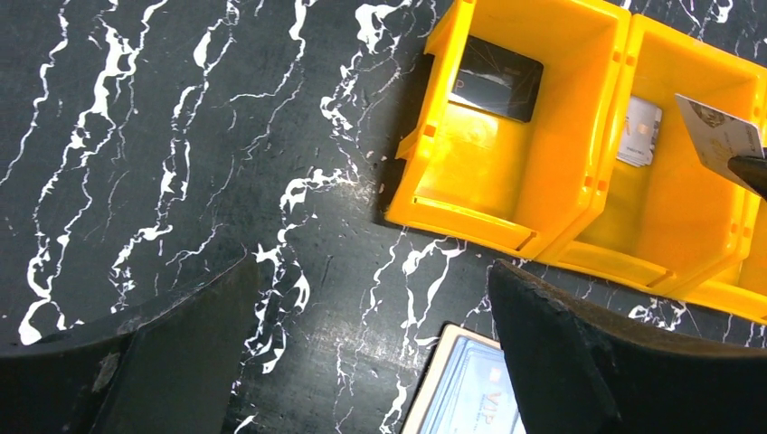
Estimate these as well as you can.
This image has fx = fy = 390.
If you removed whichever of the white credit card seen at (725, 137) or the black card seen at (497, 86) is further left in the image, which would remain? Answer: the white credit card
Using pixel coordinates with the origin at the top-left corner, does the white credit card seen at (725, 137) have a smaller x value than the black card seen at (497, 86)? Answer: no
